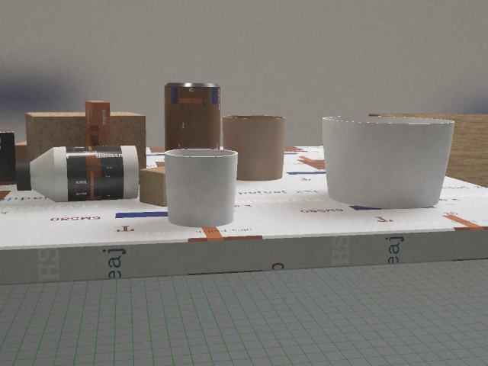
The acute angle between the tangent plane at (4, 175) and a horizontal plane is 90°.
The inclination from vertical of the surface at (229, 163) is 2°.
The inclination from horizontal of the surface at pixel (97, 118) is 90°.
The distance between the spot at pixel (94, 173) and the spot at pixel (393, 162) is 29.4 cm.
